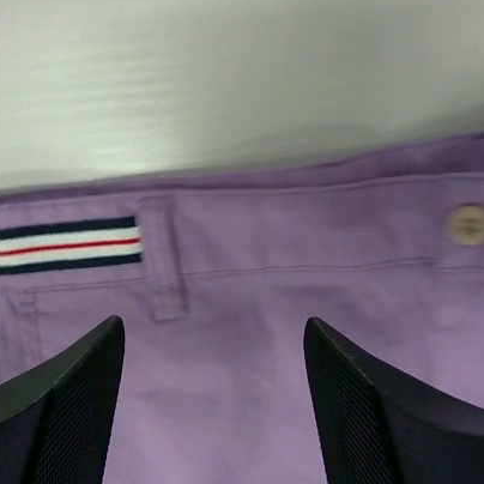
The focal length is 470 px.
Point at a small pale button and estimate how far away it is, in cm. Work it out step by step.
Pixel: (473, 224)
Opposite edges: (473, 205), (473, 244)
Apparent size = 244 - 205 = 39 px
Real size ≈ 1.4 cm
Distance from the camera = focal length * real size / apparent size = 470 * 1.4 / 39 = 16.9 cm
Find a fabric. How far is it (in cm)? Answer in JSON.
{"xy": [215, 477], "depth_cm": 22.3}
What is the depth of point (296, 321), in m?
0.199
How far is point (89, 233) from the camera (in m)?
0.193
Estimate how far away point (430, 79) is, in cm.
16.4
